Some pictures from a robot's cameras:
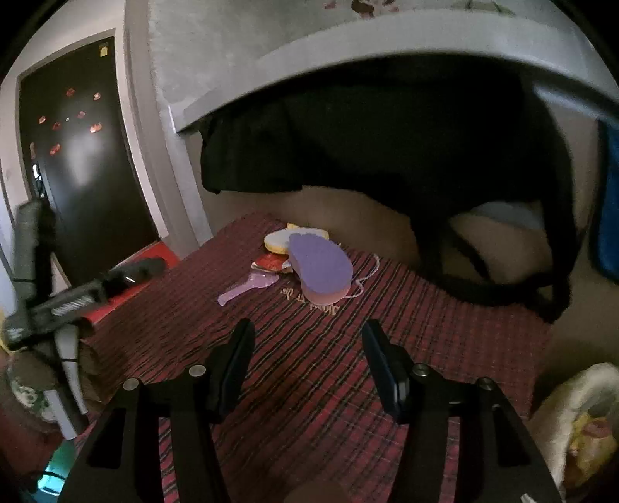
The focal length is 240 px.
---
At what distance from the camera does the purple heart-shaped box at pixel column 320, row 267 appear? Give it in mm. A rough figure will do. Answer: around 294 millimeters
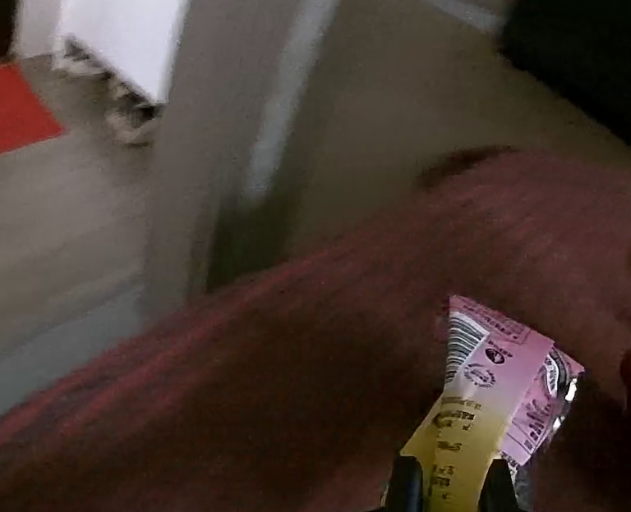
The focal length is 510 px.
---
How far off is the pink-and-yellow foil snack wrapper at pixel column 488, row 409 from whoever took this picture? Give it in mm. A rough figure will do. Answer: around 111 millimeters
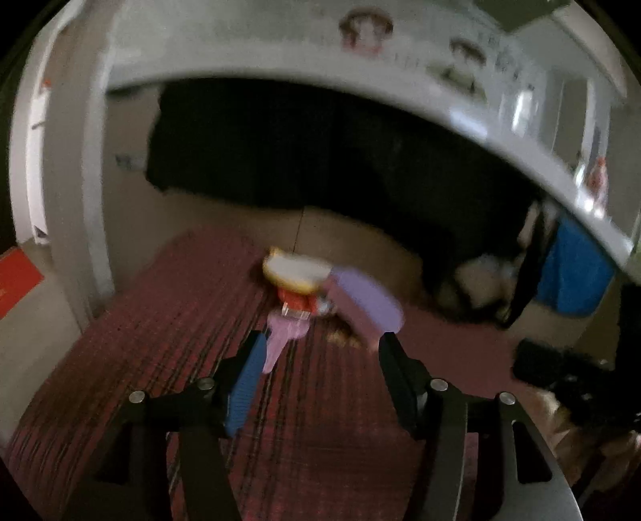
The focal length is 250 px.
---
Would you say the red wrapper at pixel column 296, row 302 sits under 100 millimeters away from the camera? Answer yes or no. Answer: no
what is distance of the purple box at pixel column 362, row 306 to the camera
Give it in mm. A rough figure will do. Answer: around 276 millimeters
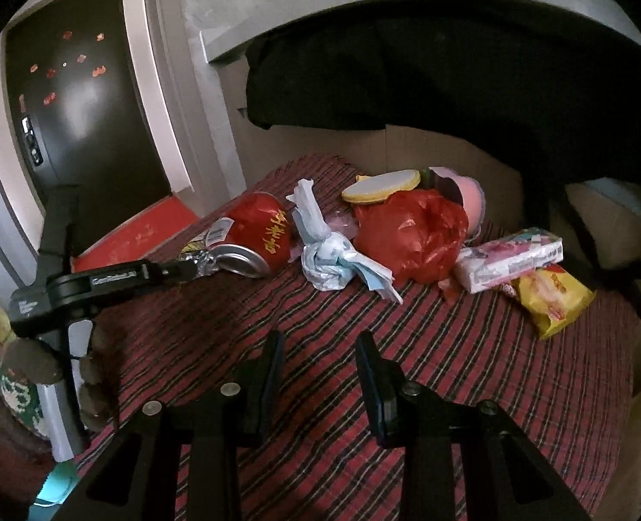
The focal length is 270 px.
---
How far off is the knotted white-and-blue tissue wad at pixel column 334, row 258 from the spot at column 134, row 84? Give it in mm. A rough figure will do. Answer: around 2122 millimeters
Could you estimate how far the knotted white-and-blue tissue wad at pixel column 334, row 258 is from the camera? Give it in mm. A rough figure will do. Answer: around 216 millimeters
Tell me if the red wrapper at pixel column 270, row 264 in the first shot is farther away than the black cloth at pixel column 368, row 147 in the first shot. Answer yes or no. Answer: yes
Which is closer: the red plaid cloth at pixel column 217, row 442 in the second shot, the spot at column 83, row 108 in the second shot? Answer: the red plaid cloth at pixel column 217, row 442 in the second shot
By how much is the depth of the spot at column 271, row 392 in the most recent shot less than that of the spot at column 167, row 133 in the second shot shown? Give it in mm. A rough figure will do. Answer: 624 millimeters
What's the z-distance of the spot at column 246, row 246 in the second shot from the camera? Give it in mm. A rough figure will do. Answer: around 816 millimeters
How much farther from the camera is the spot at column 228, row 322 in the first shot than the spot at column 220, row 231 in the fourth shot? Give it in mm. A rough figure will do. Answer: 47 millimeters
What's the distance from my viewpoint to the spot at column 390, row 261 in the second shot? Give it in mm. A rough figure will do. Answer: around 271 millimeters
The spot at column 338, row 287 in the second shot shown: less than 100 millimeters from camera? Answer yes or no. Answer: no
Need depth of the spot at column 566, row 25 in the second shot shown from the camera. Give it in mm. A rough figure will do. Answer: around 386 millimeters
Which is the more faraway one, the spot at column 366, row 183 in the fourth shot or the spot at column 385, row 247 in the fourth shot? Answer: the spot at column 366, row 183 in the fourth shot
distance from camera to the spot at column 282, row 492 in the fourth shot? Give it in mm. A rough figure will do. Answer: around 116 millimeters
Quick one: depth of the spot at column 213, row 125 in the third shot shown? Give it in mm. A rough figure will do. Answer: around 281 millimeters
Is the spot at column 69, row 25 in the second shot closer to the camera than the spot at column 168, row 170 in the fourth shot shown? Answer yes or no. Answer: yes
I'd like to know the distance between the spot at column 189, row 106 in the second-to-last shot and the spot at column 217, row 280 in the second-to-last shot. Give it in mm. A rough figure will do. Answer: around 267 millimeters
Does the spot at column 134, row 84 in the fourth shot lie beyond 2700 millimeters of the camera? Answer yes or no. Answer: no
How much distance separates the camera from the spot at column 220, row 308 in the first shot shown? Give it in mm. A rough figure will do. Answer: around 315 millimeters
